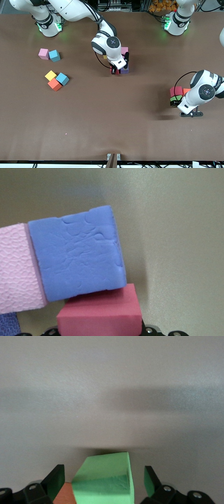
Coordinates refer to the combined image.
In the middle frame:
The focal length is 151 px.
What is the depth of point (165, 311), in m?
0.167
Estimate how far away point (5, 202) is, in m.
0.159
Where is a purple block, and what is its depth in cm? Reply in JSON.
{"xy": [77, 260], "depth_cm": 10.7}
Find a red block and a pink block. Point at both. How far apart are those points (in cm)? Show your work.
Red block: pixel (99, 322), depth ≈ 10.2 cm
Pink block: pixel (9, 272), depth ≈ 10.5 cm
Gap across the image ≈ 7.2 cm
Depth gap = 10.5 - 10.2 = 0.3 cm
Distance = √(gap across the image² + depth gap²) = √(7.2² + 0.3²) = 7.2 cm
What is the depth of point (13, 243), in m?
0.103
